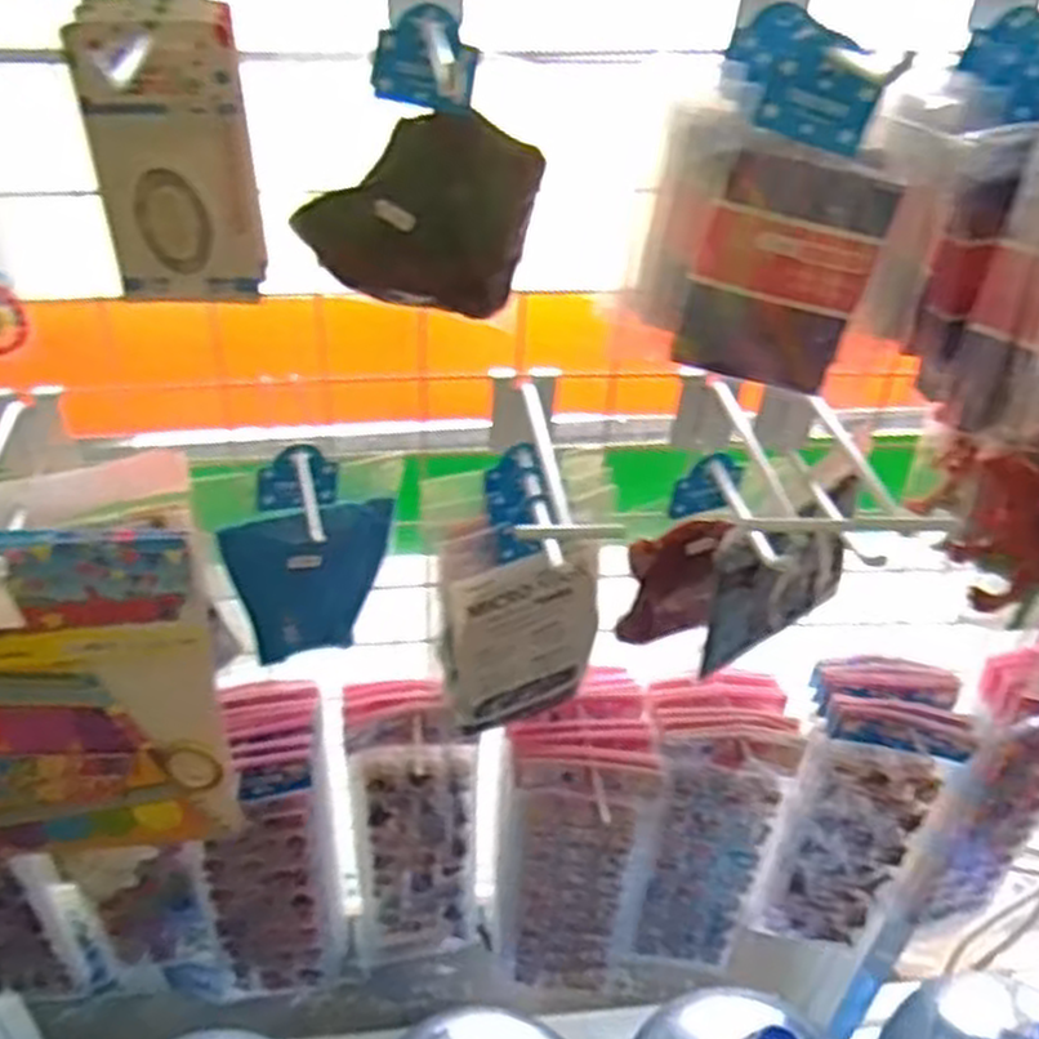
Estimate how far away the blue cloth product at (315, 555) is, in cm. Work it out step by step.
Edge pixels: (301, 444), (301, 654)
Actual size ≈ 13.1 cm
Apparent size = 654 - 444 = 210 px
Focal length ≈ 1020 px
Depth = focal length * actual size / apparent size = 1020 * 13.1 / 210 = 63.6 cm
